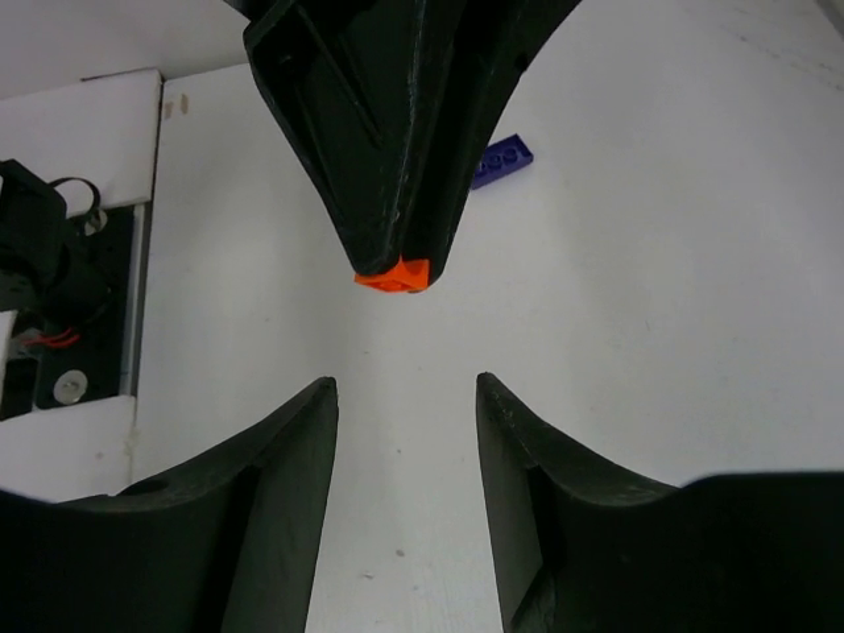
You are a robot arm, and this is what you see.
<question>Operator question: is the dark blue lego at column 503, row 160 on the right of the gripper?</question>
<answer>Yes</answer>
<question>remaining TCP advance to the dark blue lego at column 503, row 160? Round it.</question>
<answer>Approximately 0.34 m</answer>
